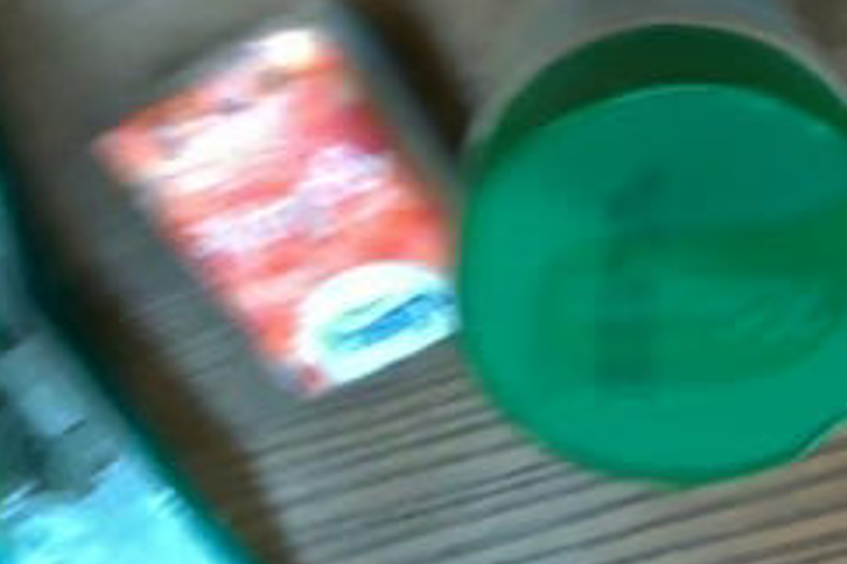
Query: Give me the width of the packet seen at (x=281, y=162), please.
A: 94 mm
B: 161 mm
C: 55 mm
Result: C: 55 mm
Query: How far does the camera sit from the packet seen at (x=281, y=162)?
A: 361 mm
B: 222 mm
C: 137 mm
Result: B: 222 mm
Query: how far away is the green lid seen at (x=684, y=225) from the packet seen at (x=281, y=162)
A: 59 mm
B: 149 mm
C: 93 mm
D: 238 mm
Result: C: 93 mm
